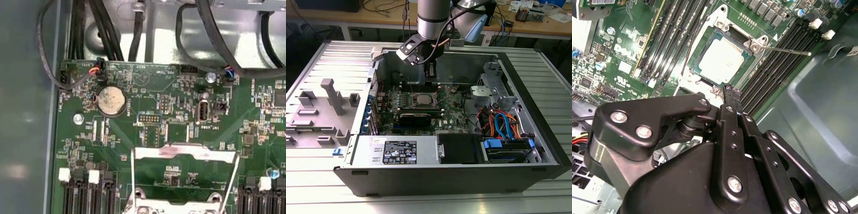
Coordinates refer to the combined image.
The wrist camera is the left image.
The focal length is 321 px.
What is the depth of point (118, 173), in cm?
23.2
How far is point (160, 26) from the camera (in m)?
0.248
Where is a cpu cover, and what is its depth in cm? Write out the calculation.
Position in the image: (185, 152)
Opposite edges: (135, 150), (234, 155)
Size in the image = √((234 − 135)² + (155 − 150)²) = 99 px
Actual size ≈ 7.1 cm
Distance from the camera = focal length × actual size ÷ size in the image = 321 × 7.1 ÷ 99 = 23.0 cm
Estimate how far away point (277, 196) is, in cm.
22.0
